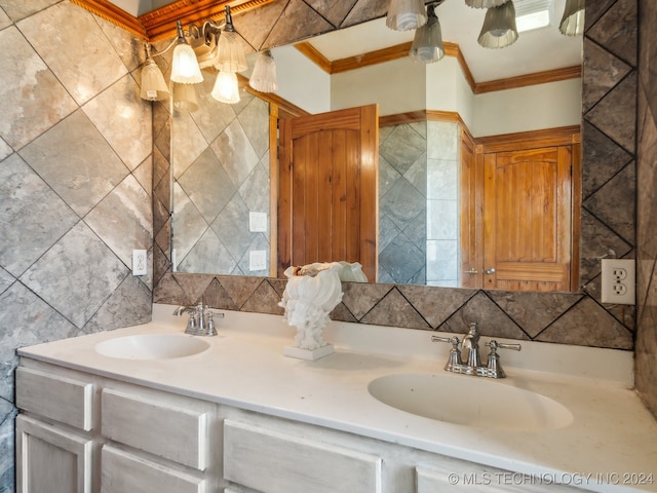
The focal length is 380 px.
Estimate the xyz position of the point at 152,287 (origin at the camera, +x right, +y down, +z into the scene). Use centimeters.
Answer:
(-82, 19, 178)

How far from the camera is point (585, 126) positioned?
3.43 feet

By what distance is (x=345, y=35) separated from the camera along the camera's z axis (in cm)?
138

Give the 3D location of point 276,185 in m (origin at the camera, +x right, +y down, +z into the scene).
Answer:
(-0.21, -0.24, 1.53)

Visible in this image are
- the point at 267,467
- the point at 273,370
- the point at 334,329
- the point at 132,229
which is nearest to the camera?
the point at 267,467

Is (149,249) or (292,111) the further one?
(149,249)

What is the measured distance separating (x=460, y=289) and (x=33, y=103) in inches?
61.9

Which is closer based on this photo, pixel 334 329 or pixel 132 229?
pixel 334 329

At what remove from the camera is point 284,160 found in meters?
1.51

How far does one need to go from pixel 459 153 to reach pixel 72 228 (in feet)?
4.67

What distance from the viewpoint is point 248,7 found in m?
1.56

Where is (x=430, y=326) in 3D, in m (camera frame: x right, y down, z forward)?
(0.32, 0.25, 1.22)

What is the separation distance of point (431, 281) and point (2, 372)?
4.73ft

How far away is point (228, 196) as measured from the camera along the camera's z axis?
5.50ft

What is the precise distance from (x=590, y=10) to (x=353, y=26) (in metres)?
0.71

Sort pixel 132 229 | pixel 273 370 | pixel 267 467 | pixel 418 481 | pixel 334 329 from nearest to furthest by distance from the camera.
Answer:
pixel 418 481 < pixel 267 467 < pixel 273 370 < pixel 334 329 < pixel 132 229

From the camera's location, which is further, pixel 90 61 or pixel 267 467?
pixel 90 61

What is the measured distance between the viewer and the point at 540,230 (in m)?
1.10

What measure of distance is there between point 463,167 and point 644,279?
54cm

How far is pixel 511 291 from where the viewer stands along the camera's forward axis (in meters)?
1.12

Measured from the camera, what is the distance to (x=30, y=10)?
1.33m

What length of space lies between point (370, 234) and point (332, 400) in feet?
2.05

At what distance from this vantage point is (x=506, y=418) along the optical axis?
0.97m
